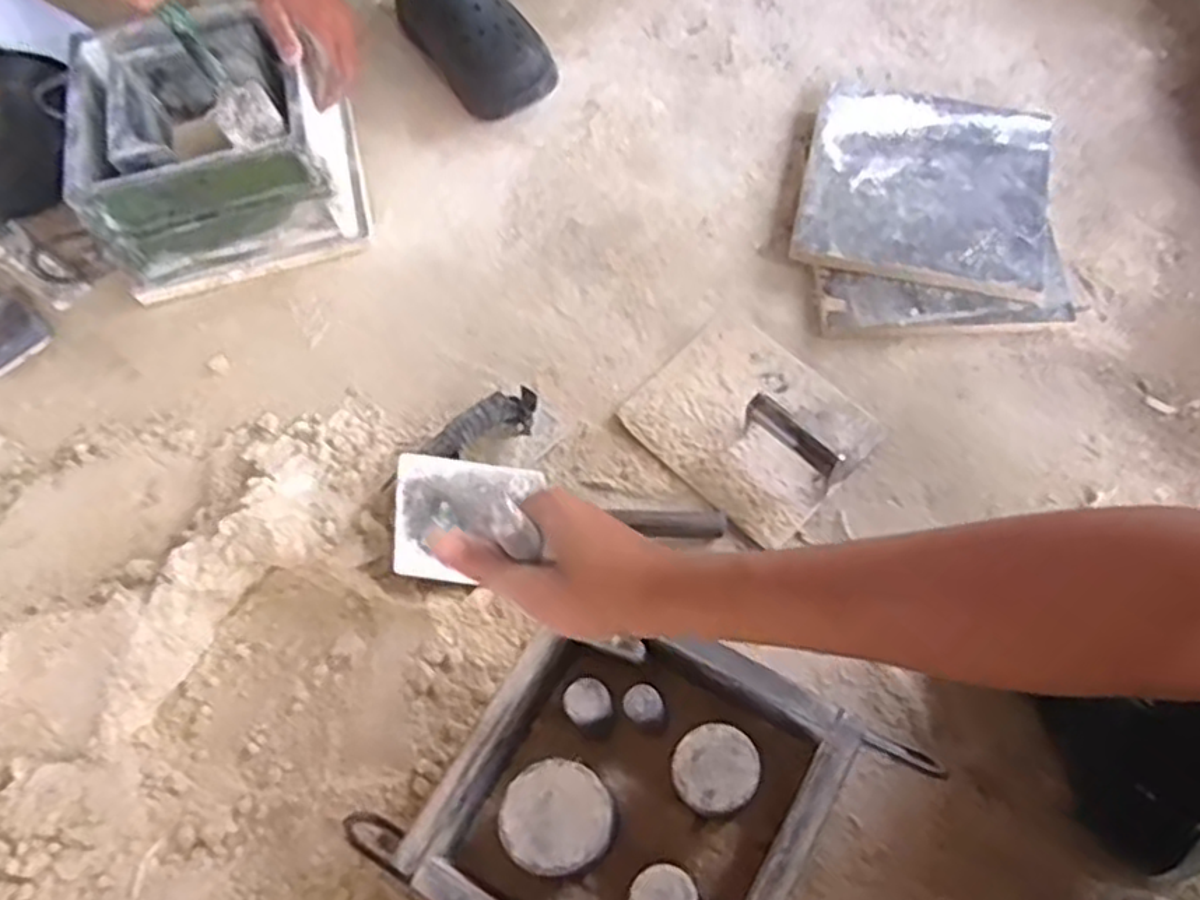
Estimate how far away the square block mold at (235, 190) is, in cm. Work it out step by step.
Opposite edges: (62, 186), (352, 112)
Real span ≈ 31.0 cm
Span in the image = sqrt((352 - 62)^2 + (186 - 112)^2) = 299 px
Focal length ≈ 860 px
Depth = focal length * real span / span in the image = 860 * 31.0 / 299 = 89.2 cm
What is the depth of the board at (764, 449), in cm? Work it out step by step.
Opposite edges: (668, 360), (828, 496)
Real span ≈ 19.6 cm
Span in the image = sqrt((828 - 668)^2 + (496 - 360)^2) = 210 px
Depth = focal length * real span / span in the image = 860 * 19.6 / 210 = 80.3 cm
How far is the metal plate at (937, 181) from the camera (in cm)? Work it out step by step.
Opposite edges: (800, 187), (1050, 232)
Real span ≈ 26.9 cm
Span in the image = sqrt((1050 - 800)^2 + (232 - 187)^2) = 254 px
Depth = focal length * real span / span in the image = 860 * 26.9 / 254 = 91.1 cm
